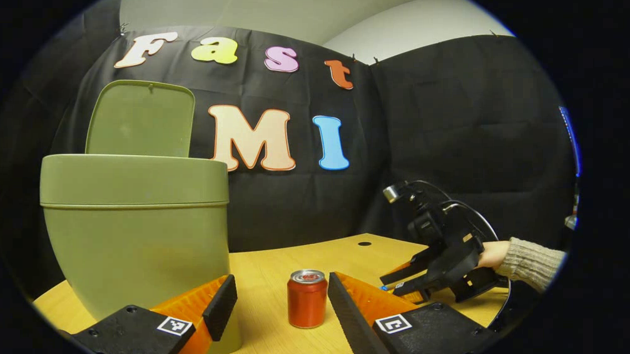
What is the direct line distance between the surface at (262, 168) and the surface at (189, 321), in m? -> Somewhere around 0.693 metres.
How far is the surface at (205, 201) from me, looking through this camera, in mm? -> Approximately 144 millimetres.
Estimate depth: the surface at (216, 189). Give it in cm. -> About 15.2 centimetres.
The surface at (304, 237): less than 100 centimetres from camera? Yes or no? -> yes
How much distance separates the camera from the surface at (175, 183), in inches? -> Around 5.0 inches.
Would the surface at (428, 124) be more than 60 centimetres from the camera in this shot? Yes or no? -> yes
